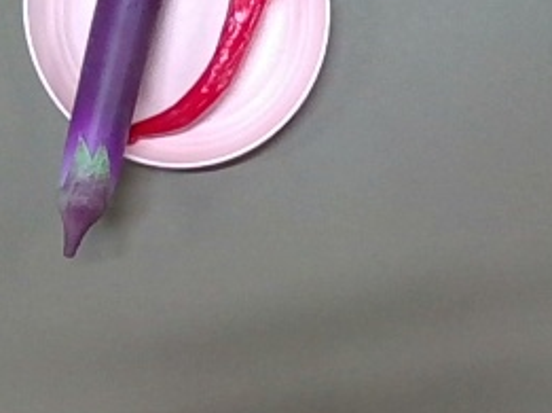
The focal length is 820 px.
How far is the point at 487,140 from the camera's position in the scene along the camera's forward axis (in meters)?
0.556

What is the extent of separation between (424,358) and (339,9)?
24.6 cm

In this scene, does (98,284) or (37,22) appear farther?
(98,284)

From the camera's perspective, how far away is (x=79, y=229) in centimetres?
52.6

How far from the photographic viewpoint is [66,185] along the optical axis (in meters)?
0.516

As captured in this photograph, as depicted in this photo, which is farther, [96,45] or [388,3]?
[388,3]

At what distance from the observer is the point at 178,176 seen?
57.1 centimetres

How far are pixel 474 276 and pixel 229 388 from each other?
0.191 meters

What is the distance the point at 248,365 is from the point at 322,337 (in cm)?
5.7

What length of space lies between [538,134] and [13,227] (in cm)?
36.7

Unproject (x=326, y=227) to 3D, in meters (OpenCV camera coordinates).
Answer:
(0.035, 0.015, 0.568)

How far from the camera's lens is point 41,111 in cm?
57.2

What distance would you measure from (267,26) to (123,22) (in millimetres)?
95

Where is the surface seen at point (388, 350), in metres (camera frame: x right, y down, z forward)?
(0.079, 0.102, 0.573)

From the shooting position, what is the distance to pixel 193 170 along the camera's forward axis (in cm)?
57.0

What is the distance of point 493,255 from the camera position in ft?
1.846

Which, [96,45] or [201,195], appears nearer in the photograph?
[96,45]

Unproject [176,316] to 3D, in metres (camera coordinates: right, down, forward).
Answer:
(-0.070, 0.078, 0.579)

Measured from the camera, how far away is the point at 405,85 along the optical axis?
0.556m

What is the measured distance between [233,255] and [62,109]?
0.149 m

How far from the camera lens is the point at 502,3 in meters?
0.547
